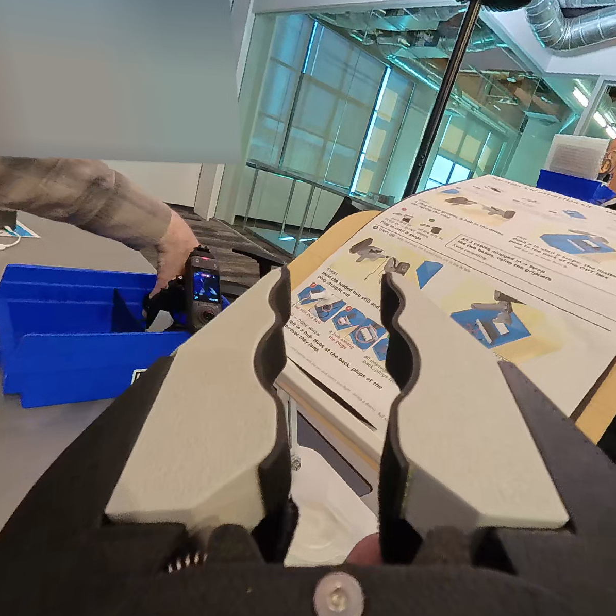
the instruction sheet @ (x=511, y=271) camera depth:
38.0 centimeters
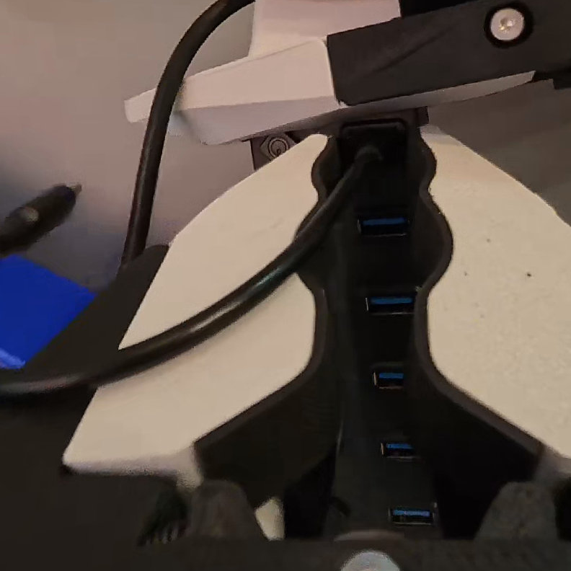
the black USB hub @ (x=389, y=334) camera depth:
15.7 centimeters
